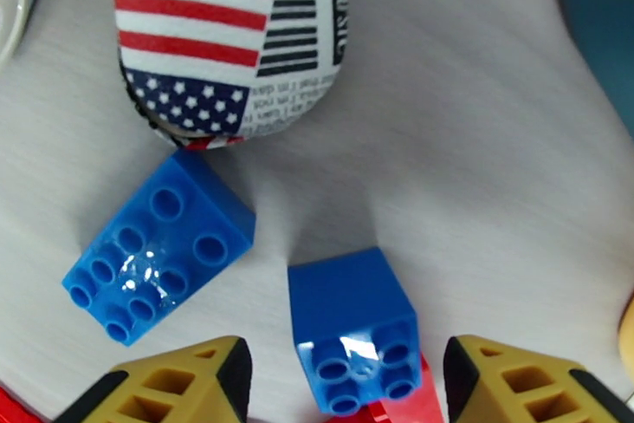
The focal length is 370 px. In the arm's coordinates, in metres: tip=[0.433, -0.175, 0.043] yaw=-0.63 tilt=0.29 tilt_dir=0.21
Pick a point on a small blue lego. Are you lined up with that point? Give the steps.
Small blue lego: at (353, 319)
Going straight down, the gripper lands at: (342, 366)
Offset right in the image ≈ 0.002 m
Offset up in the image ≈ 0.015 m
Image right, in the arm's axes = (cos(yaw), sin(yaw)) = (cos(-0.63), sin(-0.63)) = (0.808, -0.589)
Image up, in the arm's axes = (-sin(yaw), cos(yaw)) = (0.589, 0.808)
Move = offset right × image right + offset up × image up = 0.002 × (0.808, -0.589) + 0.015 × (0.589, 0.808) = (0.010, 0.011) m
New position = tip + move = (0.433, -0.175) + (0.010, 0.011) = (0.443, -0.164) m
Distance to move = √(0.010² + 0.011²) = 0.015 m
Lined up (within 0.02 m)? 0.015 < 0.02, so yes
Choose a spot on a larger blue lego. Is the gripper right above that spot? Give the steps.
Larger blue lego: at (160, 244)
Going straight down, the gripper lands at: (342, 366)
Offset right in the image ≈ -0.045 m
Offset up in the image ≈ 0.034 m
Image right, in the arm's axes = (cos(yaw), sin(yaw)) = (cos(-0.63), sin(-0.63)) = (0.808, -0.589)
Image up, in the arm's axes = (-sin(yaw), cos(yaw)) = (0.589, 0.808)
Move = offset right × image right + offset up × image up = -0.045 × (0.808, -0.589) + 0.034 × (0.589, 0.808) = (-0.016, 0.054) m
New position = tip + move = (0.433, -0.175) + (-0.016, 0.054) = (0.417, -0.121) m
Distance to move = √((-0.016)² + 0.054²) = 0.056 m
Lined up (within 0.02 m)? 0.056 ≥ 0.02, so no
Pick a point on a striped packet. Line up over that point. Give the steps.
Striped packet: at (229, 24)
Going straight down, the gripper lands at: (342, 366)
Offset right in the image ≈ -0.024 m
Offset up in the image ≈ 0.084 m
Image right, in the arm's axes = (cos(yaw), sin(yaw)) = (cos(-0.63), sin(-0.63)) = (0.808, -0.589)
Image up, in the arm's axes = (-sin(yaw), cos(yaw)) = (0.589, 0.808)
Move = offset right × image right + offset up × image up = -0.024 × (0.808, -0.589) + 0.084 × (0.589, 0.808) = (0.030, 0.082) m
New position = tip + move = (0.433, -0.175) + (0.030, 0.082) = (0.463, -0.093) m
Distance to move = √(0.030² + 0.082²) = 0.087 m
Lined up before the move (within 0.02 m)? 0.087 ≥ 0.02, so no
